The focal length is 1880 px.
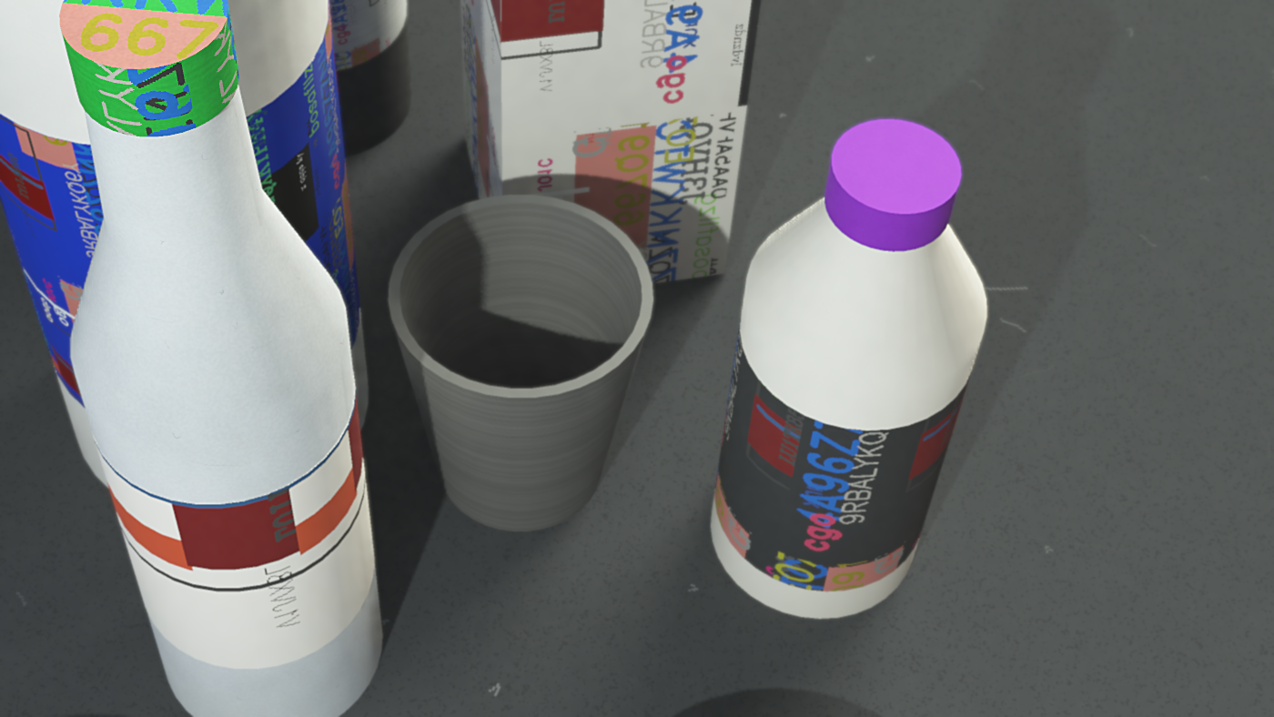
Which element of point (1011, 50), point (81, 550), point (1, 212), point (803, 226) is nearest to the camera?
point (803, 226)

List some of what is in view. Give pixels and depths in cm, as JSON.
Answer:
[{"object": "bottle", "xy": [848, 378], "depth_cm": 45.1}]

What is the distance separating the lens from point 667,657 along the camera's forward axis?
20.73 inches

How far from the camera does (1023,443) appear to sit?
1.897 ft

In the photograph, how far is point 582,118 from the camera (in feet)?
1.780

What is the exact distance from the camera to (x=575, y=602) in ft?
1.758

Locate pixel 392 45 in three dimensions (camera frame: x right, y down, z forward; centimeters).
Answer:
(-8.0, -10.3, 61.7)

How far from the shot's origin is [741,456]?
1.646 feet

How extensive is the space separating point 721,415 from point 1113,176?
175 mm

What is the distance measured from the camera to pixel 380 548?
1.783 ft

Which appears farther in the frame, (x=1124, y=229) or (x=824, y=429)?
(x=1124, y=229)

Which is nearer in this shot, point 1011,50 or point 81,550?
point 81,550

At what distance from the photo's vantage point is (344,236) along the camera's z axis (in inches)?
19.83

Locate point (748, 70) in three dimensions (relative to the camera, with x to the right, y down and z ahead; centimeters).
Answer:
(3.2, -8.3, 54.2)

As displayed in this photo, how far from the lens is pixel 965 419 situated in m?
0.583

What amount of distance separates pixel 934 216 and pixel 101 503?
0.866ft

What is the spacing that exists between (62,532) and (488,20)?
191mm

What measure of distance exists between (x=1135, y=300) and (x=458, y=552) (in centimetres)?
23.8
